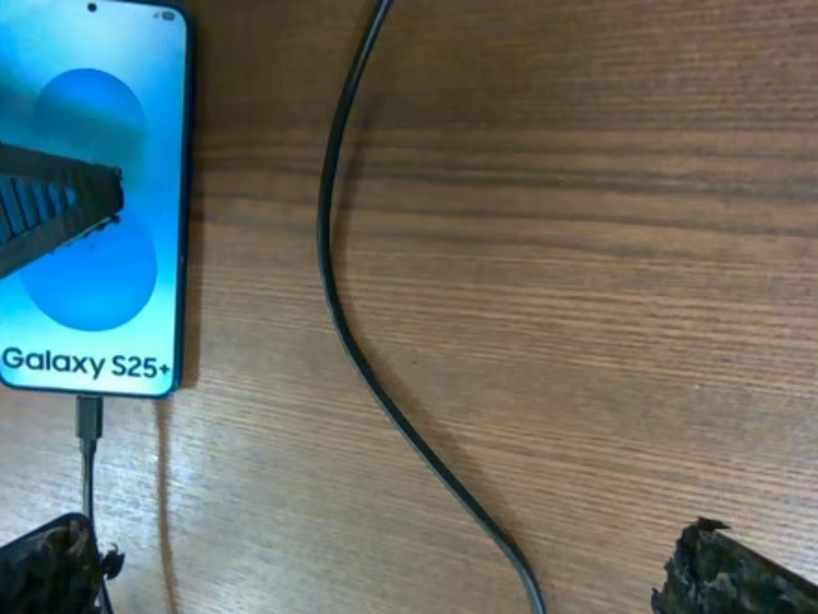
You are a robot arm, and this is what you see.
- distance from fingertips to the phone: 0.24 m
